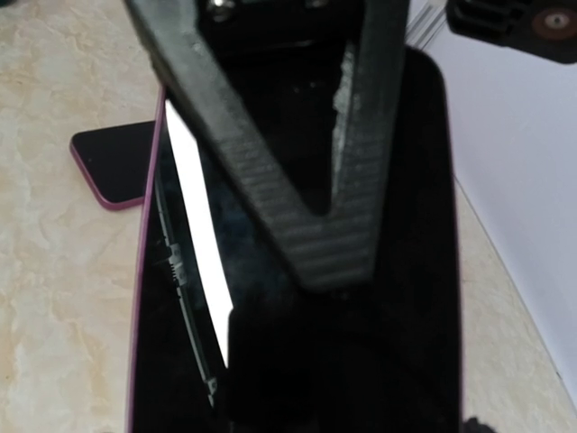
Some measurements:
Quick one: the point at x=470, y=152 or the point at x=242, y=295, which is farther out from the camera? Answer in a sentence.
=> The point at x=470, y=152 is farther.
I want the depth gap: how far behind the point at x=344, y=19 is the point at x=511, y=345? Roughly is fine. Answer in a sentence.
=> The point at x=511, y=345 is farther by 0.35 m.
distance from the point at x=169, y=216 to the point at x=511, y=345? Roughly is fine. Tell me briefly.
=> 0.46 m or so.
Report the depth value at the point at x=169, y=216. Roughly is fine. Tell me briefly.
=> Estimated at 0.09 m.
